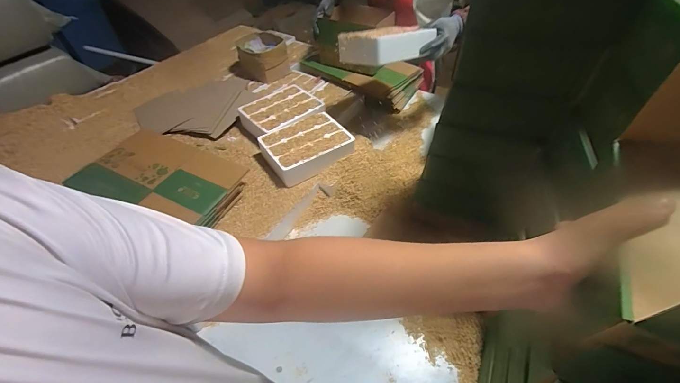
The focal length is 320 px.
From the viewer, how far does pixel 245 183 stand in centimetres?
97.0

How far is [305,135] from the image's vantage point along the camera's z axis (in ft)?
3.29

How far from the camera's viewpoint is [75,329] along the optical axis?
0.18 metres

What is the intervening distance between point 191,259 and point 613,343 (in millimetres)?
355

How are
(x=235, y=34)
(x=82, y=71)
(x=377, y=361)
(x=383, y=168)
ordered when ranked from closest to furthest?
(x=377, y=361) → (x=383, y=168) → (x=82, y=71) → (x=235, y=34)

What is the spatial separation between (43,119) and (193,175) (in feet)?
2.66

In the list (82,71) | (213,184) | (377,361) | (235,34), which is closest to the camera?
(377,361)

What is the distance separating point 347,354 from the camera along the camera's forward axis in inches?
28.01

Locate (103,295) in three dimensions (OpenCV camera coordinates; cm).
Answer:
(-15.6, 6.8, 21.5)

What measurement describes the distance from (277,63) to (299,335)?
3.572ft

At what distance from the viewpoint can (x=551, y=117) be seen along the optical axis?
0.55 metres

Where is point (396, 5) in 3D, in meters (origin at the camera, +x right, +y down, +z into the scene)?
(0.224, -0.733, 1.271)

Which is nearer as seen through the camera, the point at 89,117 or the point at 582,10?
the point at 582,10

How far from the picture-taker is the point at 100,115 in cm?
127.2

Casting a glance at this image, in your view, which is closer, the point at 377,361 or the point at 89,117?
the point at 377,361

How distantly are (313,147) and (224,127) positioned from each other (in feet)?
1.24

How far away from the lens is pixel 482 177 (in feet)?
2.28

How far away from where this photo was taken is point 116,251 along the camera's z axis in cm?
22.4

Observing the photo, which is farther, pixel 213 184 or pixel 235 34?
pixel 235 34

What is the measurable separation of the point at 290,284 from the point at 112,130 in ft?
3.95

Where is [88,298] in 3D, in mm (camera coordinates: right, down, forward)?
(-153, 65, 199)

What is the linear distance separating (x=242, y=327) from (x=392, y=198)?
0.53 meters

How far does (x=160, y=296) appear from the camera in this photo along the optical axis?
0.807 feet
